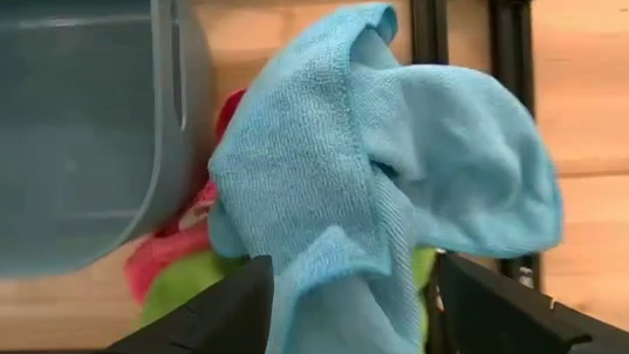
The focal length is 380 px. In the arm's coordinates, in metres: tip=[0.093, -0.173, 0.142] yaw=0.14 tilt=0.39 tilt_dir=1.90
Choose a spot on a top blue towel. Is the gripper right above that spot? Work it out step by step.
Top blue towel: pixel (389, 195)
Spot straight below the gripper: (360, 248)
Gap right in the image ≈ 0.015 m
Gap up in the image ≈ 0.025 m
Image right, in the arm's axes = (cos(yaw), sin(yaw)) = (cos(0.14), sin(0.14)) = (0.990, 0.140)
Image up, in the arm's axes = (-sin(yaw), cos(yaw)) = (-0.140, 0.990)
Move = gap right × image right + gap up × image up = 0.015 × (0.990, 0.140) + 0.025 × (-0.140, 0.990) = (0.011, 0.027) m
New position = tip + move = (0.093, -0.173) + (0.011, 0.027) = (0.104, -0.146) m
Length of the move = √(0.011² + 0.027²) = 0.029 m
Lined up (within 0.02 m)? 0.029 ≥ 0.02, so no
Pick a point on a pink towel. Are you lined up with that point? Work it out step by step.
Pink towel: pixel (166, 258)
Spot straight below the gripper: (360, 248)
Gap right in the image ≈ -0.117 m
Gap up in the image ≈ -0.011 m
Image right, in the arm's axes = (cos(yaw), sin(yaw)) = (cos(0.14), sin(0.14)) = (0.990, 0.140)
Image up, in the arm's axes = (-sin(yaw), cos(yaw)) = (-0.140, 0.990)
Move = gap right × image right + gap up × image up = -0.117 × (0.990, 0.140) + (-0.011) × (-0.140, 0.990) = (-0.114, -0.027) m
New position = tip + move = (0.093, -0.173) + (-0.114, -0.027) = (-0.021, -0.200) m
Length of the move = √((-0.114)² + (-0.027)²) = 0.117 m
Lined up (within 0.02 m)? 0.117 ≥ 0.02, so no
